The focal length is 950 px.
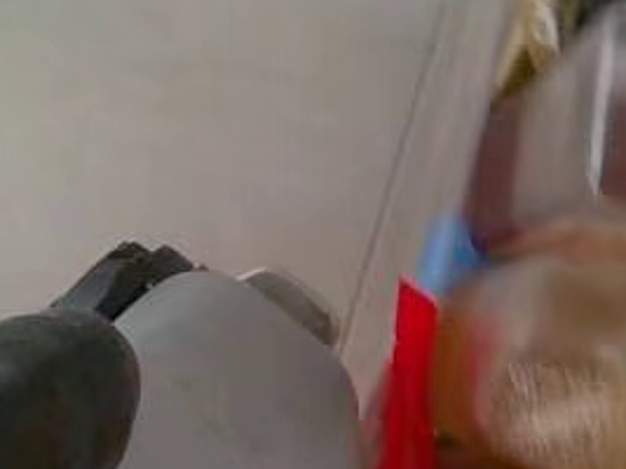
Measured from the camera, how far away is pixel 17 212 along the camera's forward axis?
1.893 ft

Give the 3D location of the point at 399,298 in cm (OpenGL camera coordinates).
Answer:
(3.7, -2.8, -40.3)

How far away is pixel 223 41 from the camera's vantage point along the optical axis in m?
0.600

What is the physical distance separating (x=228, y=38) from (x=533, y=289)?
332 millimetres

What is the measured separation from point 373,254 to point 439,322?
0.647ft

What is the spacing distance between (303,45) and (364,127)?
0.209ft

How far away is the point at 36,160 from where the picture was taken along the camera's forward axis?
58.2cm

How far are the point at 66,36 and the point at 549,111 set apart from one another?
355 millimetres

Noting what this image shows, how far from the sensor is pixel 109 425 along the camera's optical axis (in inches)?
3.79

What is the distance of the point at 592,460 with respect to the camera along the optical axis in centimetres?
30.9

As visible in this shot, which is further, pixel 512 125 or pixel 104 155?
pixel 104 155

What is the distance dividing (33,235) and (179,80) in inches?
5.07

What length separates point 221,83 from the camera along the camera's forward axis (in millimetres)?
596

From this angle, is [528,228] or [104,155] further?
[104,155]

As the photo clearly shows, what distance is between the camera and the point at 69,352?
87mm

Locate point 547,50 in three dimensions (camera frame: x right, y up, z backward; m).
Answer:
(0.096, 0.075, -0.393)

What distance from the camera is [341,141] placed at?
0.602 metres

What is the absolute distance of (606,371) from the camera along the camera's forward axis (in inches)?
11.58

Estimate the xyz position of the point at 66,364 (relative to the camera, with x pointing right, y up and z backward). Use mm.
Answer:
(-22, -12, -85)

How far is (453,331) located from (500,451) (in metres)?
0.059
